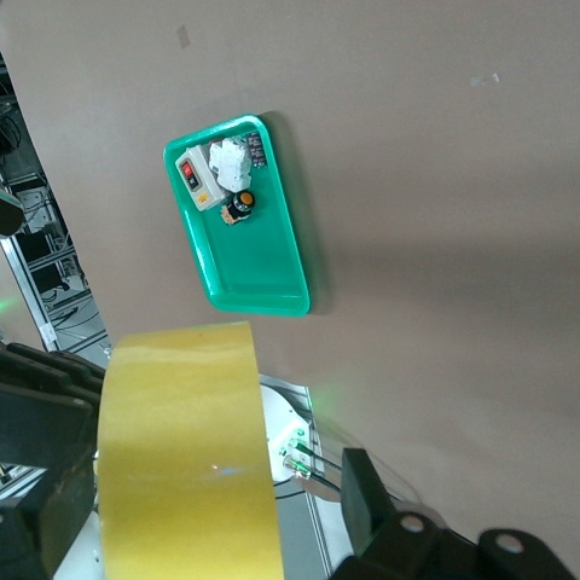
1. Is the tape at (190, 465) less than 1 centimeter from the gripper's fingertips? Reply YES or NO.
NO.
